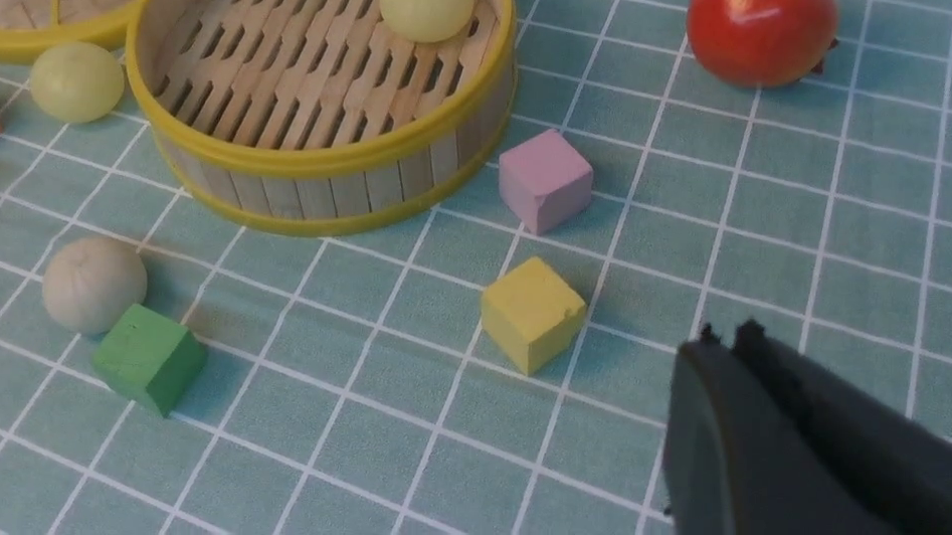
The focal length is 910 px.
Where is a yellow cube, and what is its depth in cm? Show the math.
Location: (534, 314)
Endpoints: (501, 277), (564, 350)
Size in pixels = √((564 - 501)² + (350 - 277)²) = 96 px
True size ≈ 4.6 cm
Distance = focal length × true size / size in pixels = 910 × 4.6 / 96 = 43.6 cm
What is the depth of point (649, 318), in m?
0.446
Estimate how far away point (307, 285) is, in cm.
47.9
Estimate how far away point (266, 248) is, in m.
0.496
